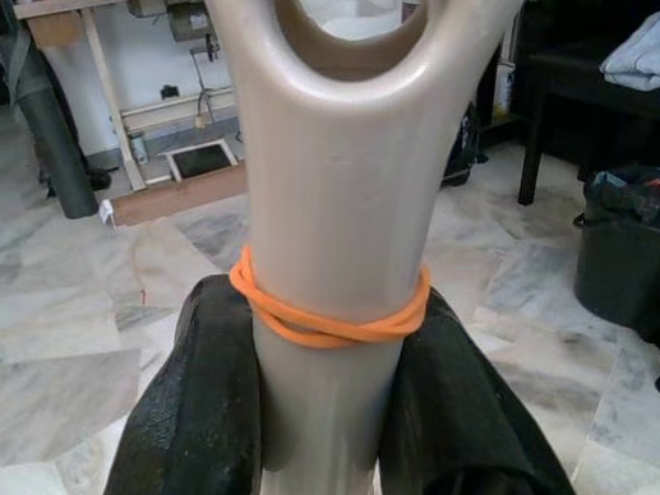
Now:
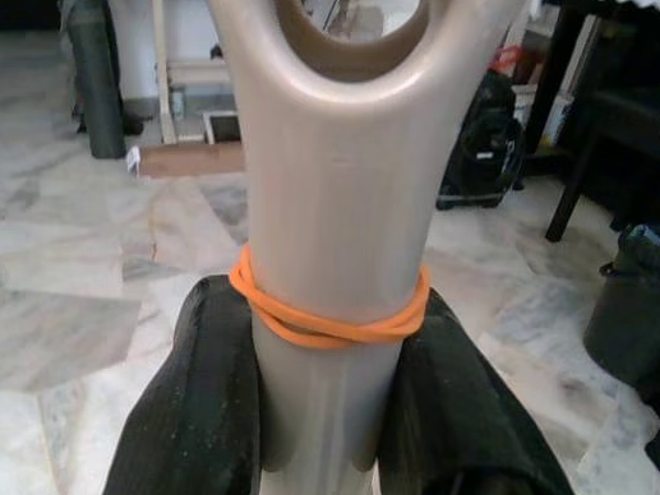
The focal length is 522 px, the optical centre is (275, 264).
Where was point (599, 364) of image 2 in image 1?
[594, 312]
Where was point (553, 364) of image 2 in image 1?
[550, 322]
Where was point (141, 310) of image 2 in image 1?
[141, 357]
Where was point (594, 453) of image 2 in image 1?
[607, 401]
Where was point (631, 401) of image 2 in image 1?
[632, 342]
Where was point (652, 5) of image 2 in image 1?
out of view
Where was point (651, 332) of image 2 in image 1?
[635, 271]
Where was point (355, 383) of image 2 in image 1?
on the gripper
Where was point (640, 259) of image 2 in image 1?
[607, 204]
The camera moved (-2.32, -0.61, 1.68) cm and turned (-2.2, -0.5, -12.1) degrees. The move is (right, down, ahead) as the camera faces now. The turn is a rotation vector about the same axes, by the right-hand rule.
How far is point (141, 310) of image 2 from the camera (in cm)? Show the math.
Same point in image 1: (141, 357)
Lens distortion: small
Without the rotation = (141, 357) rotated by (2.2, 0.5, 12.1) degrees = (132, 307)
Disparity in x = 132 − 141 = -9 px, too small to triangulate
Estimated depth ≈ 123.8 cm
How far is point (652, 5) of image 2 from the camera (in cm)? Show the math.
Same point in image 1: out of view, so can't triangulate
Estimated depth ≈ 126.0 cm
